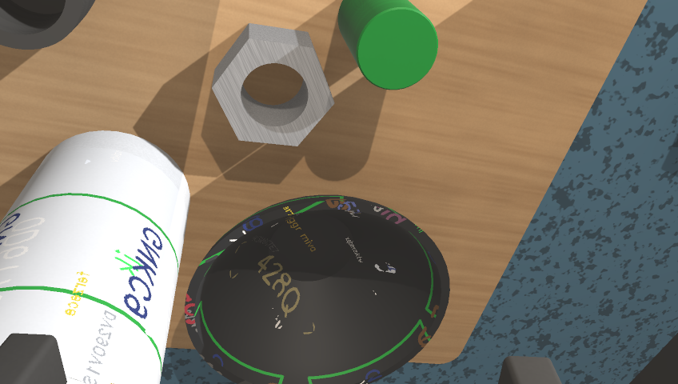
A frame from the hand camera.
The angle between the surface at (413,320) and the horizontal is 62°.
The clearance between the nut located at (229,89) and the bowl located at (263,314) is 2 cm.
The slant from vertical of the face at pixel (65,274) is 0°.
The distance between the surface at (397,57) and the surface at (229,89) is 6 cm.
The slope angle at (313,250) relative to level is 0°.
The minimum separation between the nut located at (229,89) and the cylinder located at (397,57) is 1 cm.
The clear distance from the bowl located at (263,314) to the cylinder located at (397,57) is 4 cm.
